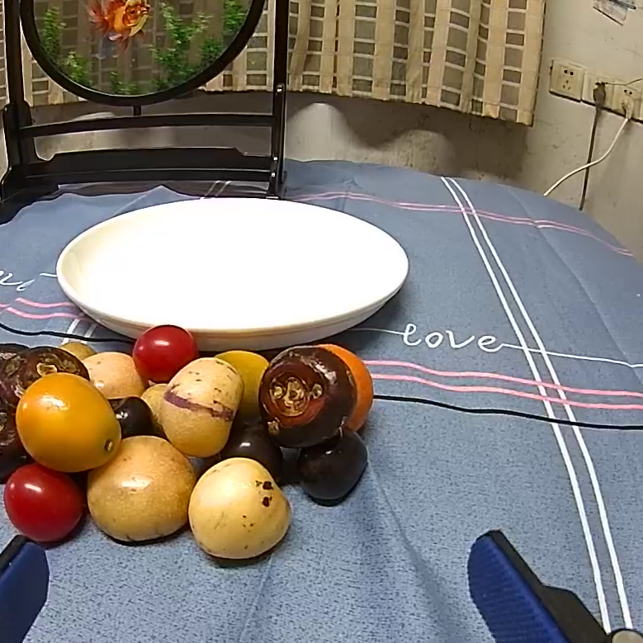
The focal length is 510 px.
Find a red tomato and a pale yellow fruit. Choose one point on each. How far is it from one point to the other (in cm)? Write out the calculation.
Red tomato: at (43, 503), depth ≈ 18.1 cm
Pale yellow fruit: at (239, 508), depth ≈ 17.2 cm
Difference across the image ≈ 7.7 cm
Depth difference = 18.1 − 17.2 = 0.9 cm
Total distance = √(difference across the image² + depth difference²) = √(7.7² + 0.9²) = 7.8 cm
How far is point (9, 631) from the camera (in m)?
0.084
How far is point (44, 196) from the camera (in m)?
0.604
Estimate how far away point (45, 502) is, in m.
0.181
